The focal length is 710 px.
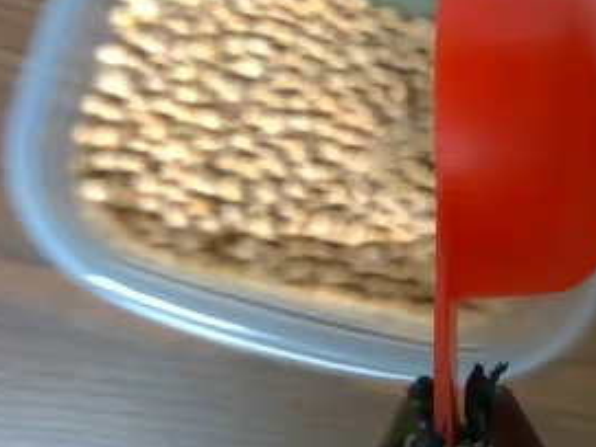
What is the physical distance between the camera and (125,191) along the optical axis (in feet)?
0.668

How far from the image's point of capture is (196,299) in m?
0.191

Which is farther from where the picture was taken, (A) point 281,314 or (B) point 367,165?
(B) point 367,165

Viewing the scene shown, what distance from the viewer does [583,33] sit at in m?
0.099

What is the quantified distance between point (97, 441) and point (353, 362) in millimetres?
111

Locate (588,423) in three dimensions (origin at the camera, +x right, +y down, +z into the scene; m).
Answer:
(0.111, 0.077, 0.260)

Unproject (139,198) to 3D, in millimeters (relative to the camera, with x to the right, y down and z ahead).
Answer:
(-42, -7, 204)

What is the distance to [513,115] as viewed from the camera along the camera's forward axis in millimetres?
98

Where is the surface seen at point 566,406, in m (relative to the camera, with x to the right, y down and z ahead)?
(0.102, 0.070, 0.261)

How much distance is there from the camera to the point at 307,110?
21.2 cm

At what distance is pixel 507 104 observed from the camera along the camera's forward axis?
3.88 inches

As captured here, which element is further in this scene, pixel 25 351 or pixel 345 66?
pixel 25 351

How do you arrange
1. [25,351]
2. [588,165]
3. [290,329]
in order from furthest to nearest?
1. [25,351]
2. [290,329]
3. [588,165]

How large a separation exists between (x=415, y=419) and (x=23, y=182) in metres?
0.132

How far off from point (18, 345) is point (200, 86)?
0.114 m

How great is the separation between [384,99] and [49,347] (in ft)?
0.461

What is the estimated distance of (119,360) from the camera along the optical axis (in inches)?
10.22

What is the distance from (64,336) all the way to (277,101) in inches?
4.45

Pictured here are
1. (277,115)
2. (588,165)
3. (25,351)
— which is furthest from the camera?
(25,351)

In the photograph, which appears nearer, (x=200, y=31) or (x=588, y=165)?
(x=588, y=165)

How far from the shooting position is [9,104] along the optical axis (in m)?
0.263

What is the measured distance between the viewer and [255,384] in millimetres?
260
